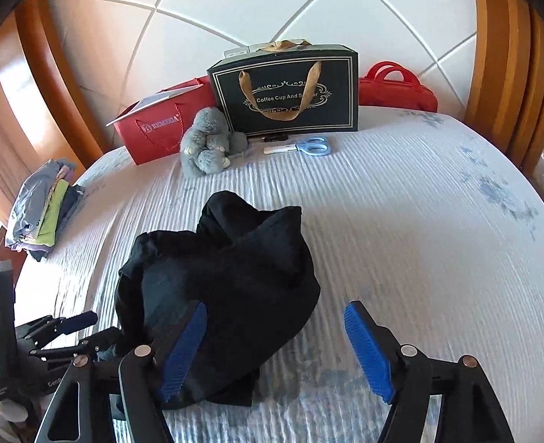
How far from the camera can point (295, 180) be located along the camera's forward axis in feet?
1.227

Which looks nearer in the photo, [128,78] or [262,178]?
[262,178]

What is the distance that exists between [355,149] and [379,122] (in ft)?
0.492

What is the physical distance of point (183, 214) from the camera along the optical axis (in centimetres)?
37.1

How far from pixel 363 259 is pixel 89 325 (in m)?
0.351

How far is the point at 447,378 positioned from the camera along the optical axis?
49 mm

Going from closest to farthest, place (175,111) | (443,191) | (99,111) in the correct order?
(443,191), (175,111), (99,111)

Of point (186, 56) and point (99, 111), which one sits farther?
point (99, 111)

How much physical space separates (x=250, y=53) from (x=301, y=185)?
311mm

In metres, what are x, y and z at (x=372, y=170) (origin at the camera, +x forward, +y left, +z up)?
(0.363, -0.170, 0.089)

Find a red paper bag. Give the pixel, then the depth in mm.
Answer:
[155, 133], 460 mm

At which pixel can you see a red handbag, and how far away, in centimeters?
(397, 89), 52.3 centimeters

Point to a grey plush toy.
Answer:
(208,144)

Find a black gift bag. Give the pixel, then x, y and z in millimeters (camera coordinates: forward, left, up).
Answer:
(287, 95), at (397, -29, 241)

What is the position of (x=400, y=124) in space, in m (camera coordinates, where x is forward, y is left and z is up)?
(0.457, -0.299, 0.236)

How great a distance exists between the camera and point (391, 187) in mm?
331

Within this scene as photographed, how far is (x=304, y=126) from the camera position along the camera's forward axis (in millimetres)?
451

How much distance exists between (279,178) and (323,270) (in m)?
0.182

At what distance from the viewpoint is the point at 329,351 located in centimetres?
20.4

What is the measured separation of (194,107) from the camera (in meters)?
0.421

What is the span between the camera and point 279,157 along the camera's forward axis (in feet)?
1.386
